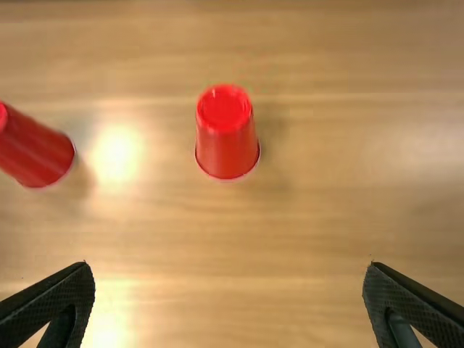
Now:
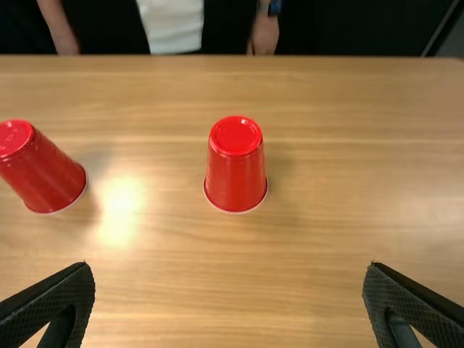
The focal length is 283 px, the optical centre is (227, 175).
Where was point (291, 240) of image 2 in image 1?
[283, 206]
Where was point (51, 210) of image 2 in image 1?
[43, 185]
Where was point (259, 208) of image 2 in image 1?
[251, 174]
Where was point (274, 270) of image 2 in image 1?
[267, 236]
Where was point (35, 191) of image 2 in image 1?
[23, 170]
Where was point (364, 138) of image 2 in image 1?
[363, 92]
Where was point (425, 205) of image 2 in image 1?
[420, 165]
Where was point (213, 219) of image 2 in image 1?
[206, 187]
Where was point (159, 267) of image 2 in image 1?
[156, 238]
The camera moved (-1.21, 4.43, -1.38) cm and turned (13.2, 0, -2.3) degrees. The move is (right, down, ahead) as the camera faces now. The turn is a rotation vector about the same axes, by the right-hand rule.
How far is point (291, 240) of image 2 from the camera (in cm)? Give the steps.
Same point in image 1: (283, 206)
Lens distortion: small
Without the rotation = (283, 206) rotated by (-13.2, 0, 2.3) degrees = (283, 277)
Shift in y = 277 − 240 = 37 px
Pixels from centre = 277 − 175 = 102 px
Depth = (focal length × move down − pixels from centre × move ahead) / shift = (283 × 4.43 − 102 × (-1.38)) / 37 = (1253.69 − (-140.76)) / 37 = 1394.45 / 37 = 37.7 cm
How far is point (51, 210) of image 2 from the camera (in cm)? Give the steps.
Same point in image 1: (43, 185)
Lens distortion: small
Without the rotation = (43, 185) rotated by (-13.2, 0, 2.3) degrees = (35, 244)
Shift in y = 244 − 210 = 34 px
Pixels from centre = 244 − 175 = 69 px
Depth = (focal length × move down − pixels from centre × move ahead) / shift = (283 × 4.43 − 69 × (-1.38)) / 34 = (1253.69 − (-95.22)) / 34 = 1348.91 / 34 = 39.7 cm
